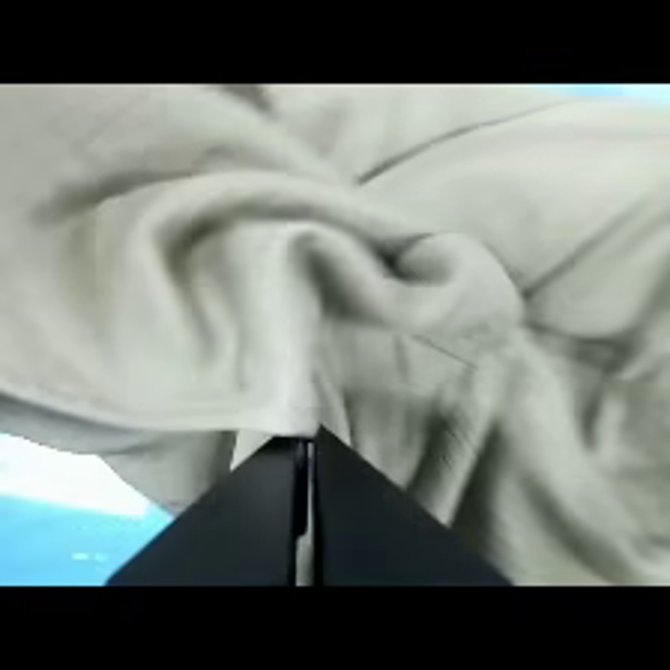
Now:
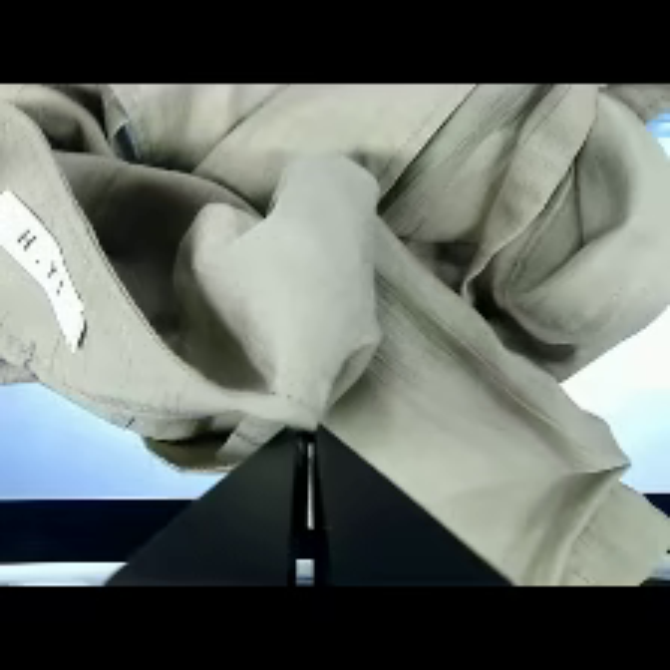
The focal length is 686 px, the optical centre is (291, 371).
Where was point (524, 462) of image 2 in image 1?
out of view
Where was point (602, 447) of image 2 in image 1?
out of view
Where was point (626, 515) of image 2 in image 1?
out of view
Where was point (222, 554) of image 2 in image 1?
on the gripper
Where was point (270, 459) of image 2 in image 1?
on the gripper
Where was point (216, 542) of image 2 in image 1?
on the gripper
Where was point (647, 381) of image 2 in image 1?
out of view
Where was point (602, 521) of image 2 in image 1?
out of view
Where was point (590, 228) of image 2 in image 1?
out of view
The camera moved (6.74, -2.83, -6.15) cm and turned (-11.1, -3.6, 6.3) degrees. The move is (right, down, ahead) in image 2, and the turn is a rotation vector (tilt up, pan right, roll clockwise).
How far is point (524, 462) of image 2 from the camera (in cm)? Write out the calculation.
In image 1: out of view, so can't triangulate
Estimated depth ~ 30.2 cm
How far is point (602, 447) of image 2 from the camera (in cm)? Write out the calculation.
In image 1: out of view, so can't triangulate
Estimated depth ~ 29.9 cm
